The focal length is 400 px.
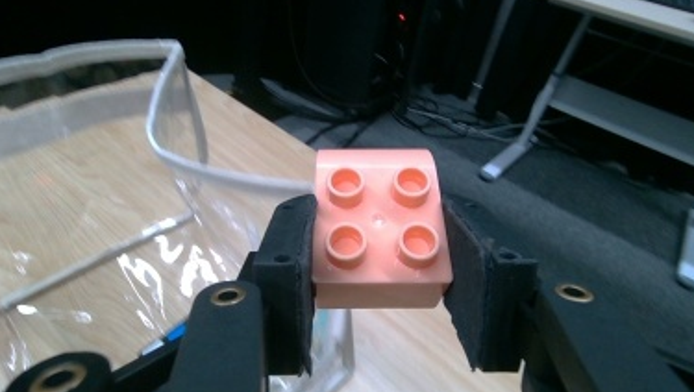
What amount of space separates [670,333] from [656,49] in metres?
1.00

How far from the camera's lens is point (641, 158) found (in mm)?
1819

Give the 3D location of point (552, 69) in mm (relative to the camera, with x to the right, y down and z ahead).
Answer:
(908, -561, 1783)

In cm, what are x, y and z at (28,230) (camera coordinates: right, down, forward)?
(-32.0, 3.4, 40.0)

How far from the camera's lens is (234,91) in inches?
67.26

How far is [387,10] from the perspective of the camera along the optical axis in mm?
1576

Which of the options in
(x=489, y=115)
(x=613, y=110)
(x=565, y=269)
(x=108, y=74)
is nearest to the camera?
(x=108, y=74)

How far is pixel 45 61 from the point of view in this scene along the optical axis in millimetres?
255

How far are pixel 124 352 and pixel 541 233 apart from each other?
56.65 inches

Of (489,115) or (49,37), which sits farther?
(489,115)

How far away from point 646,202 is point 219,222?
188.4 cm

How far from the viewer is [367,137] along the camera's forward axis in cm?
176.4

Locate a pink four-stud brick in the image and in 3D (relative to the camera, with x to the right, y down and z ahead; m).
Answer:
[378,226], at (0.008, 0.007, 0.097)

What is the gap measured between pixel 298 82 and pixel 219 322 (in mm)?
1752

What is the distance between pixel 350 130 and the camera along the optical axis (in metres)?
1.78

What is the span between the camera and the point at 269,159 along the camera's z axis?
0.54m

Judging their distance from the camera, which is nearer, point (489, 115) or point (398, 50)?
point (398, 50)

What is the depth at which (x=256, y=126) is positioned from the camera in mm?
595
